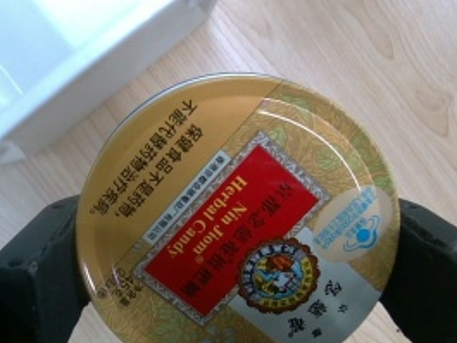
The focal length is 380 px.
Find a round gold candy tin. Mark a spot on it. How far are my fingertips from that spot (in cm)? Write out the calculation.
Where the fingertips would meet: pixel (229, 218), depth ≈ 11.2 cm
Round gold candy tin: pixel (238, 219), depth ≈ 7.7 cm
Forward = object depth - fingertip depth = 7.7 - 11.2 = -3.5 cm
Right of the fingertips ≈ -0.1 cm
Down from the fingertips ≈ -0.2 cm
Straight-line distance = sqrt(forward^2 + right^2 + down^2) = sqrt((-3.5)^2 + (-0.1)^2 + (-0.2)^2) = 3.5 cm
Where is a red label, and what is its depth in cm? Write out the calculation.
Location: (259, 202)
Edges: (174, 294), (287, 173)
Apparent span = sqrt((287 - 174)^2 + (294 - 173)^2) = 166 px
Real span ≈ 3.4 cm
Depth = focal length * real span / apparent span = 380 * 3.4 / 166 = 7.8 cm
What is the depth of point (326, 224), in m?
0.08
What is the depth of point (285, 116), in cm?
7.3
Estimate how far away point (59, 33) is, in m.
0.22
